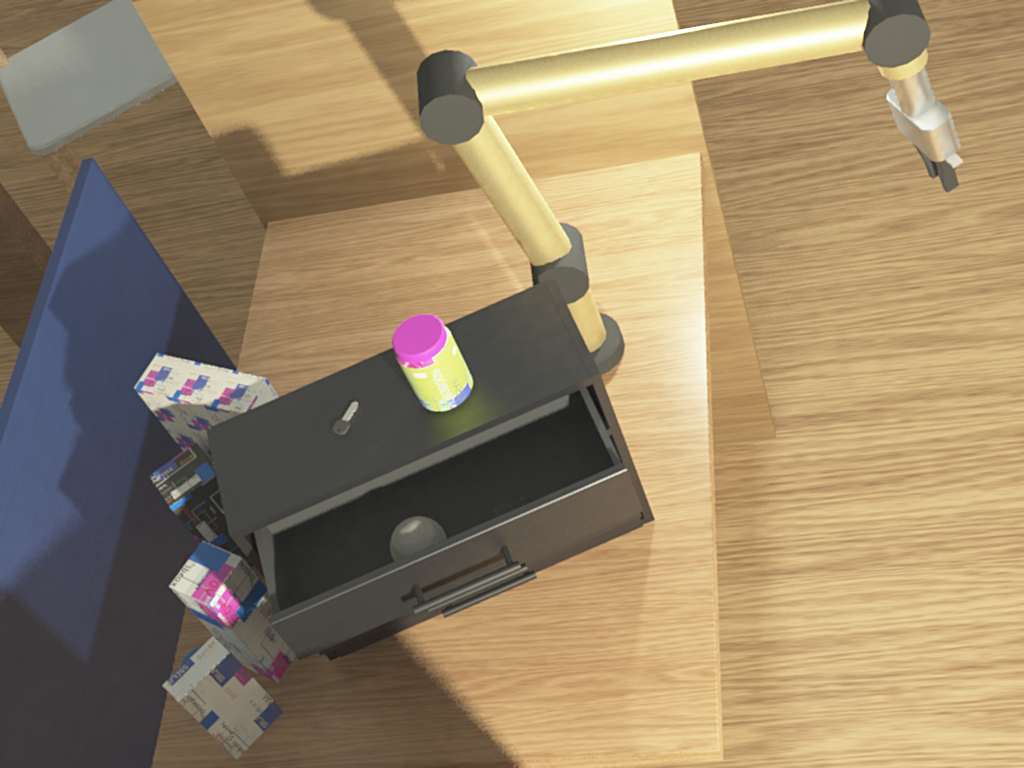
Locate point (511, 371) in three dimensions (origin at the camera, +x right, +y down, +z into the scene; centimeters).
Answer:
(-0.1, -1.5, 175.2)

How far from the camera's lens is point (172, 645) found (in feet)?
8.252

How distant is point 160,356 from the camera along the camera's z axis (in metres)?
1.962

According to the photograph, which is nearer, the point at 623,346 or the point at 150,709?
the point at 623,346

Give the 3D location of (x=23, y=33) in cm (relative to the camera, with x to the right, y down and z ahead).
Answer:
(-152.2, -109.2, 462.3)

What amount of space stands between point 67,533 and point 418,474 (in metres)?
0.718

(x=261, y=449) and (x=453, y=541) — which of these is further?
(x=261, y=449)

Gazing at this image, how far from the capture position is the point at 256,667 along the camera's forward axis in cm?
195.4

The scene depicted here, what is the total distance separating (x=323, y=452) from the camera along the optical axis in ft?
5.761

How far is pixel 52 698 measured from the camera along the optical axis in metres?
2.154

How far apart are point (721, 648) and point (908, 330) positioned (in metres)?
0.792

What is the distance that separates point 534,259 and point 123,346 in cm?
85.7

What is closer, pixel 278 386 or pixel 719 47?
pixel 719 47

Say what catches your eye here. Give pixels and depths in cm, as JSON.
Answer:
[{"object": "box", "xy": [233, 609], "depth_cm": 184.3}, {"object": "key", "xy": [344, 422], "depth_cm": 177.1}]

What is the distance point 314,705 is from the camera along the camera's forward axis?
1927 millimetres

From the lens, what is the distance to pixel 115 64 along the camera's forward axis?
11.652 ft

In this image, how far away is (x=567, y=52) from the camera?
1751mm

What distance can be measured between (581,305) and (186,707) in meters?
0.741
